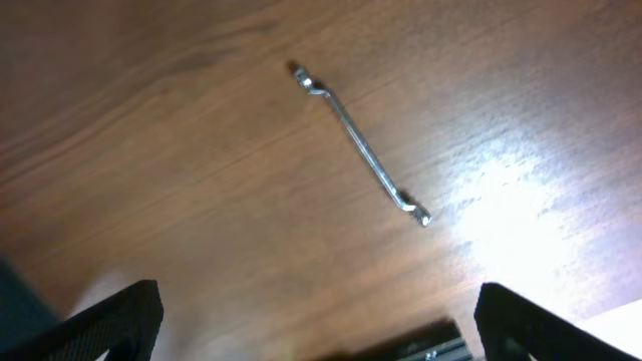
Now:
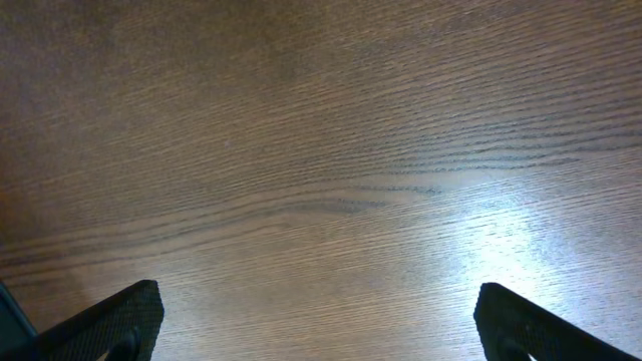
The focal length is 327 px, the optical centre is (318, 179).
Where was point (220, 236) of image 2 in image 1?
[117, 116]
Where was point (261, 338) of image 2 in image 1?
[182, 210]
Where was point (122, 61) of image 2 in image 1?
out of view
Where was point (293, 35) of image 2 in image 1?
out of view
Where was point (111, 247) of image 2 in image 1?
[35, 152]
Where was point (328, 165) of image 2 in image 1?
[179, 27]
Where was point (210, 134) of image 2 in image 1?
[80, 24]
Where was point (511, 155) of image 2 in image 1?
out of view
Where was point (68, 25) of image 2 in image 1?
out of view
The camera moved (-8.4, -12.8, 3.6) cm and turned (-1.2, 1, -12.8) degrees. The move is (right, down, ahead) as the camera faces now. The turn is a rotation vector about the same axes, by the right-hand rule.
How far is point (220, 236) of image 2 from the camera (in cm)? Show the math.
Match in image 1: (117, 116)
Lens distortion: small
Without the rotation = (117, 116) rotated by (1.2, -1, 12.8) degrees = (128, 64)
Disparity in y = 64 - 236 = -172 px
Pixels from centre = 64 - 179 = -115 px
Depth = (focal length * move down - pixels from centre * move ahead) / disparity = (327 * (-12.8) - (-115) * 3.6) / (-172) = (-4185.6 - (-414)) / (-172) = -3771.6 / (-172) = 21.9 cm
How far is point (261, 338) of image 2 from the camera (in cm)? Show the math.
Match in image 1: (182, 210)
Lens distortion: small
Without the rotation = (182, 210) rotated by (1.2, -1, 12.8) degrees = (173, 172)
Disparity in y = 172 - 338 = -166 px
Pixels from centre = 172 - 179 = -7 px
Depth = (focal length * move down - pixels from centre * move ahead) / disparity = (327 * (-12.8) - (-7) * 3.6) / (-166) = (-4185.6 - (-25.2)) / (-166) = -4160.4 / (-166) = 25.1 cm
